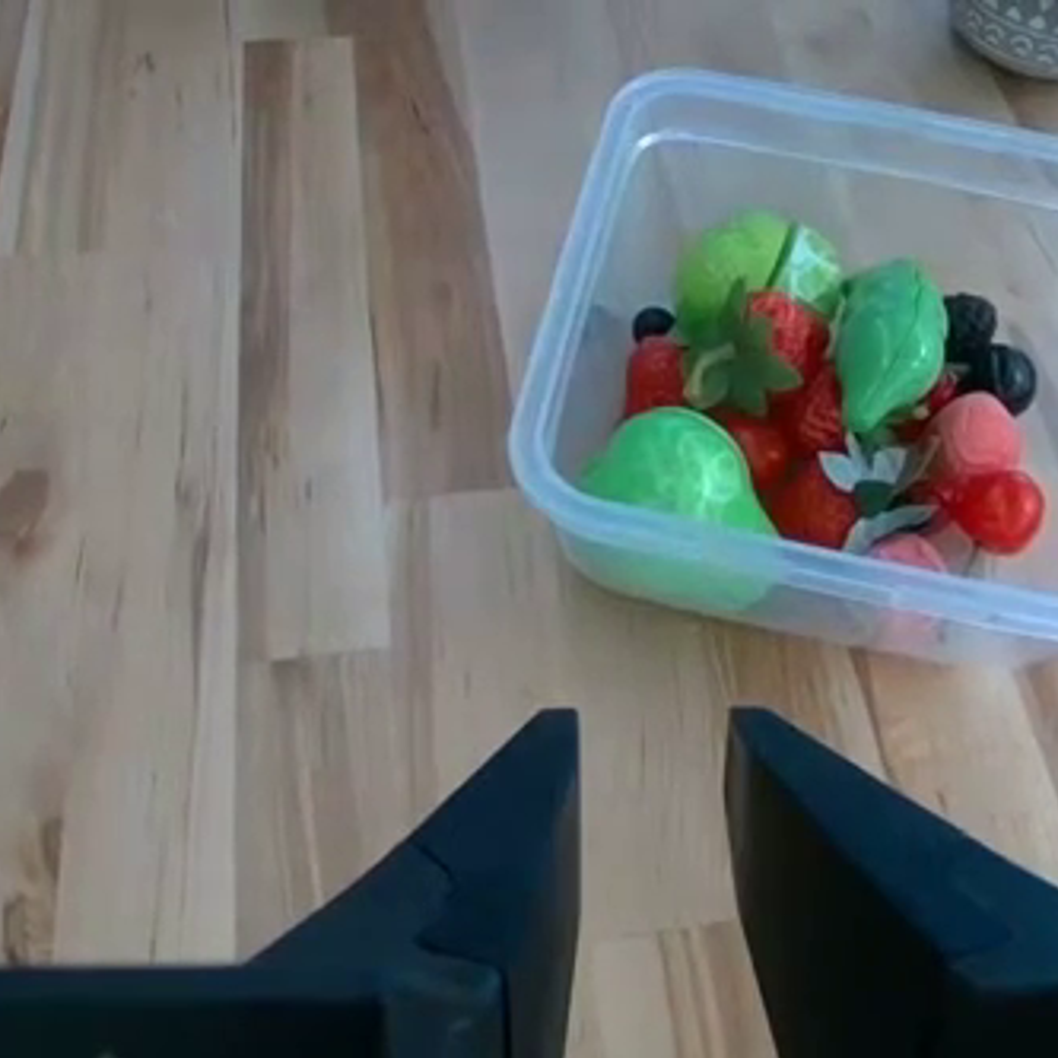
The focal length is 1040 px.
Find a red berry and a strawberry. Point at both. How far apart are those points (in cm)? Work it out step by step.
Red berry: pixel (999, 497), depth ≈ 30.5 cm
Strawberry: pixel (659, 354), depth ≈ 31.8 cm
Offset in the image plane ≈ 10.9 cm
Depth offset = 31.8 − 30.5 = 1.3 cm
Distance = √(offset in the image plane² + depth offset²) = √(10.9² + 1.3²) = 11.0 cm
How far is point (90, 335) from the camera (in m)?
0.33
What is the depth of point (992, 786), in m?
0.28
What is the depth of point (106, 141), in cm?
37.2
